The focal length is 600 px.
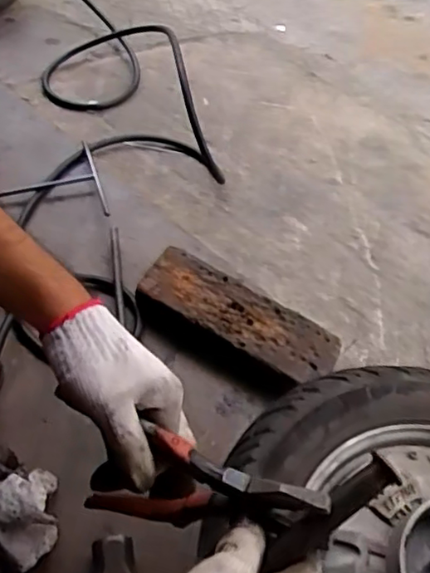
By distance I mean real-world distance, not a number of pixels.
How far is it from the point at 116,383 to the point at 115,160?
31.49 inches

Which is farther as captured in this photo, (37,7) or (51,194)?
(37,7)

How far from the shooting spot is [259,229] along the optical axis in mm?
1077

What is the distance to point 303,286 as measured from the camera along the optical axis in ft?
3.294

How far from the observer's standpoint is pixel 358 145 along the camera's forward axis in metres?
1.390

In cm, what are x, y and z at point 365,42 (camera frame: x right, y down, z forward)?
(49.0, -79.3, 193.0)

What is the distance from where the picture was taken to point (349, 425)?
0.579 metres

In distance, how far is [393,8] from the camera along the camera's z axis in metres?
2.160

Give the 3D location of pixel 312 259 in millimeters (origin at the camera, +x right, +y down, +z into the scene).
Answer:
(168, -48, 1054)

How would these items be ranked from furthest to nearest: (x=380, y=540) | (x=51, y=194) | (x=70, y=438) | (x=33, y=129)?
(x=33, y=129)
(x=51, y=194)
(x=70, y=438)
(x=380, y=540)

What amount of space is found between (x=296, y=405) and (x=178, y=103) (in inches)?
35.64

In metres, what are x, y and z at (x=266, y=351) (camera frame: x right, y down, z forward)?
(0.070, 0.088, 0.837)

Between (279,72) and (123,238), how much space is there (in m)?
0.893

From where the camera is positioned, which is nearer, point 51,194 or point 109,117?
point 51,194

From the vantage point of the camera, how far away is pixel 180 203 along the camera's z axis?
1.079 metres

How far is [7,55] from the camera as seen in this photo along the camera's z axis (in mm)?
1299

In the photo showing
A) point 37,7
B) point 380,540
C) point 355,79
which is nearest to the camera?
point 380,540

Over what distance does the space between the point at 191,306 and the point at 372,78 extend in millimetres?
1226

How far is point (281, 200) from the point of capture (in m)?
1.142

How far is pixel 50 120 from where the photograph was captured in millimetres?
1163

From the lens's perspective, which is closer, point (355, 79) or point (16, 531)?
point (16, 531)

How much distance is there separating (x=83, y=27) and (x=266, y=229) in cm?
76.6

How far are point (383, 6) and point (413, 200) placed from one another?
4.079 ft
